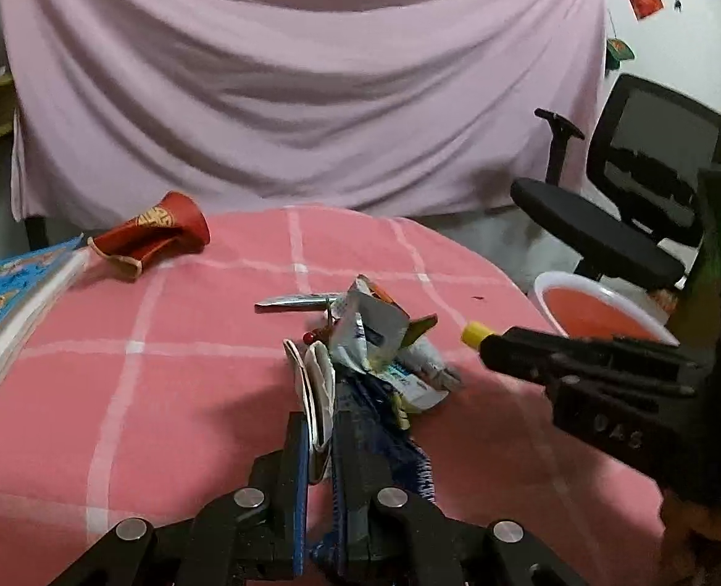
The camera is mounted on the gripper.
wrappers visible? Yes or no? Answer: yes
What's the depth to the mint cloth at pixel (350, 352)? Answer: No mint cloth in view, so I can't say.
